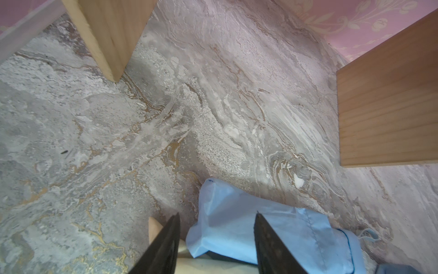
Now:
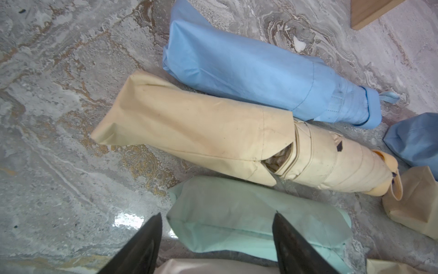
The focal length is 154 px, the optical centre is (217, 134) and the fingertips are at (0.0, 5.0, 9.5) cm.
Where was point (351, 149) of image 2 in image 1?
out of view
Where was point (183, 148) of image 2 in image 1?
out of view
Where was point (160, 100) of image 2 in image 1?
out of view
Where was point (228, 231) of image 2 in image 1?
out of view
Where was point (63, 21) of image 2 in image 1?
[98, 161]
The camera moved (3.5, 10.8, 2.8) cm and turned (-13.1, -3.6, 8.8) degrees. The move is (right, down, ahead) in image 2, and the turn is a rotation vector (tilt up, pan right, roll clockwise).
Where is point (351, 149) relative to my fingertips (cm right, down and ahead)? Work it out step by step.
In image 1: out of view, so can't triangulate
Depth ~ 16.3 cm
Right of the camera = (x - centre x) * depth / focal length = (351 - 217) * 16.3 / 154 = 14.2 cm
Down from the camera = (y - centre y) * depth / focal length = (149 - 134) * 16.3 / 154 = 1.6 cm
Offset = (right, down, depth) - fingertips = (14.2, 1.6, 16.3) - (0.0, 5.0, 9.5) = (14.2, -3.4, 6.8) cm
Between the fingers? no
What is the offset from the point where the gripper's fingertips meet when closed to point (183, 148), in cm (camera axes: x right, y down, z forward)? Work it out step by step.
In image 1: out of view, so can't triangulate
Depth ~ 12.0 cm
Right of the camera = (x - centre x) * depth / focal length = (183 - 217) * 12.0 / 154 = -2.6 cm
Down from the camera = (y - centre y) * depth / focal length = (148 - 134) * 12.0 / 154 = 1.1 cm
Offset = (right, down, depth) - fingertips = (-2.6, 1.1, 12.0) - (0.0, 5.0, 9.5) = (-2.6, -3.9, 2.5) cm
Between the fingers? no
